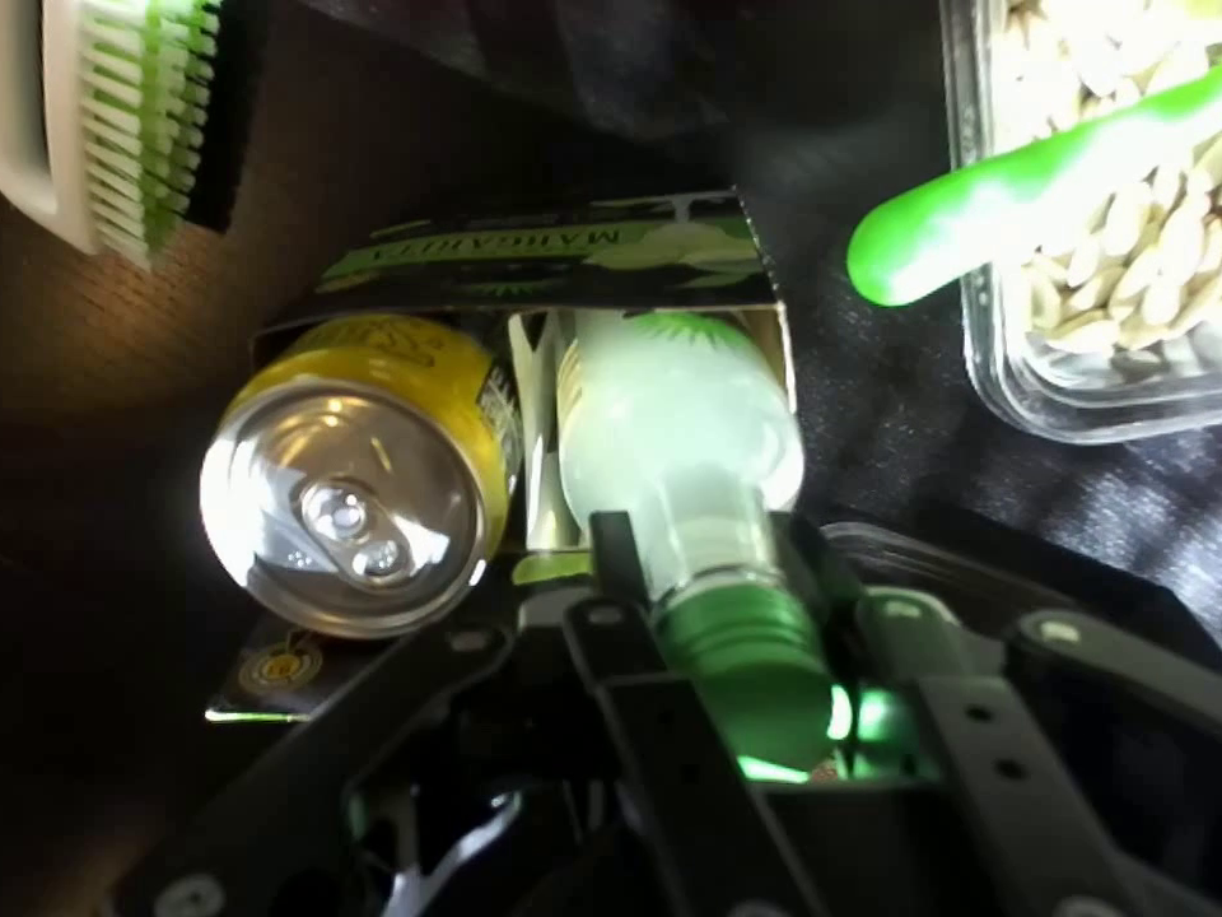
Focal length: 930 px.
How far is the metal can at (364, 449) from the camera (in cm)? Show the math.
Physical span ≈ 6.4 cm
Endpoints: (321, 632), (397, 315)
Span in pixels = √((397 − 321)² + (632 − 315)²) = 326 px
Depth = focal length × physical span ÷ span in pixels = 930 × 6.4 ÷ 326 = 18.3 cm
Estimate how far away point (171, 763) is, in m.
0.435
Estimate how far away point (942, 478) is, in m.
0.320
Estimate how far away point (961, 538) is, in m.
0.330
